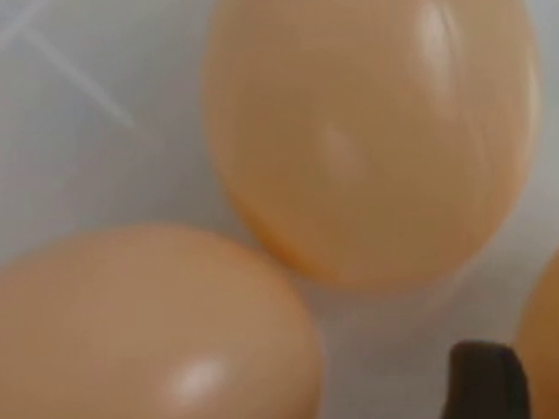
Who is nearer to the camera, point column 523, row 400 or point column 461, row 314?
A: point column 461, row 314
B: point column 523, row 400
B

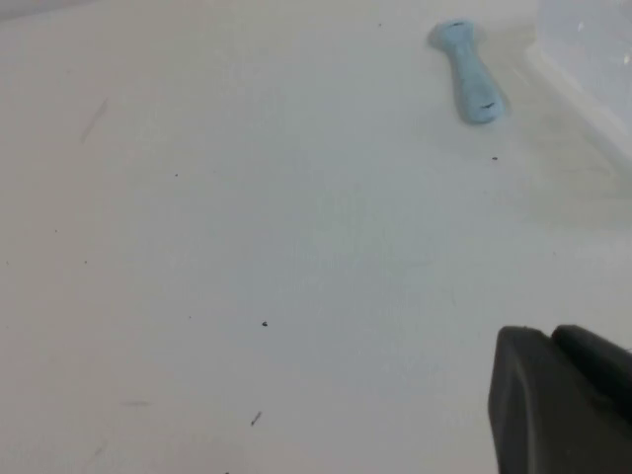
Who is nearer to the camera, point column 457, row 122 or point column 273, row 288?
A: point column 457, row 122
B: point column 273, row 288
B

